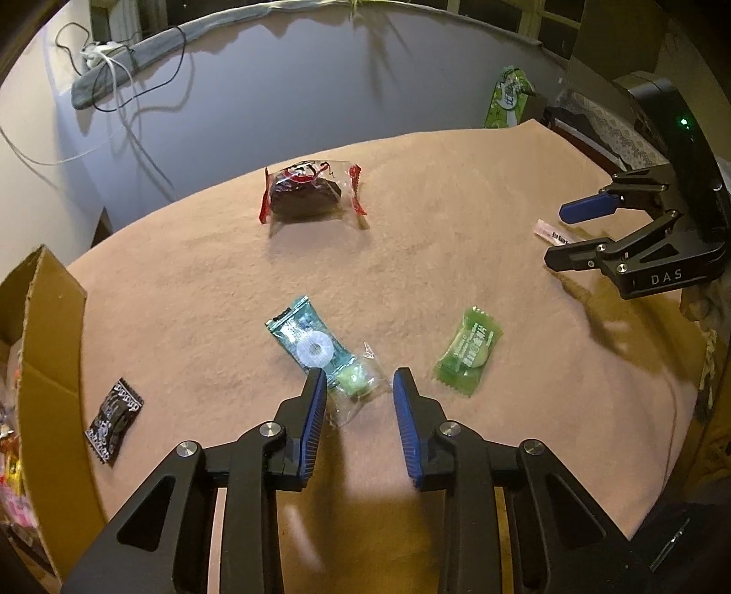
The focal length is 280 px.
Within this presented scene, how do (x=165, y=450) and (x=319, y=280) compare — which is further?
(x=319, y=280)

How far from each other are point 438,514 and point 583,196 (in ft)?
1.160

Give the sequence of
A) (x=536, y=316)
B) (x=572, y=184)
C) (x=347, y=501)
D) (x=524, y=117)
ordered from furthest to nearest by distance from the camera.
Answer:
1. (x=524, y=117)
2. (x=572, y=184)
3. (x=536, y=316)
4. (x=347, y=501)

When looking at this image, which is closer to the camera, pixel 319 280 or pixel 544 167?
pixel 319 280

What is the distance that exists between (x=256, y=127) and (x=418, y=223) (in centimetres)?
53.4

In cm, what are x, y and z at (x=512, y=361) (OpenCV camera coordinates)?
(8.6, 3.2, 14.0)

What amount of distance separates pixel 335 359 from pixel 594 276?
22.0cm

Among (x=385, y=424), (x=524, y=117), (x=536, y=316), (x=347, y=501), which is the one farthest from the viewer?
(x=524, y=117)

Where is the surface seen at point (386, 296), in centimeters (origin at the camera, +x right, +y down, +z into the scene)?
(1.5, -0.4, 15.9)

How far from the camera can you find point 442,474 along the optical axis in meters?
0.064

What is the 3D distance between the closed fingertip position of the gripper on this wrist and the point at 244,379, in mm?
58

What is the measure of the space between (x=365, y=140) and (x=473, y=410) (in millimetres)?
726

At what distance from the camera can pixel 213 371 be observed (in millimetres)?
131

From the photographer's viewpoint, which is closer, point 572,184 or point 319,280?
point 319,280

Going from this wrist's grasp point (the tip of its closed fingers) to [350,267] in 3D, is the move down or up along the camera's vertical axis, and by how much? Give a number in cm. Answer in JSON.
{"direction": "up", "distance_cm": 5.7}

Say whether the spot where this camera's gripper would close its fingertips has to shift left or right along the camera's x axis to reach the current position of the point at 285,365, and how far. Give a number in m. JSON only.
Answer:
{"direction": "left", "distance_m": 0.037}

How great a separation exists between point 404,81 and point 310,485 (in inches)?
31.36

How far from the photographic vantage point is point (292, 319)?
0.470ft

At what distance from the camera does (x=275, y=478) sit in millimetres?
65

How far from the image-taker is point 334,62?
1.471ft

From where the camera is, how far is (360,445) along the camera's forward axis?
117mm

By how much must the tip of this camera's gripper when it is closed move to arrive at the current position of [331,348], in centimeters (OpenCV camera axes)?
(-1.4, -1.3, 0.7)

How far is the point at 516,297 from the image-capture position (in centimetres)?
16.3

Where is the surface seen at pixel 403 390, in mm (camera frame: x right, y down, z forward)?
(17, 33, 104)

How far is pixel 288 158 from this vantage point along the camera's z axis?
61.0cm

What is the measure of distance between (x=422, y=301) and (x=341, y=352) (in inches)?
2.19

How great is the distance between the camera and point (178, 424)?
0.115 m
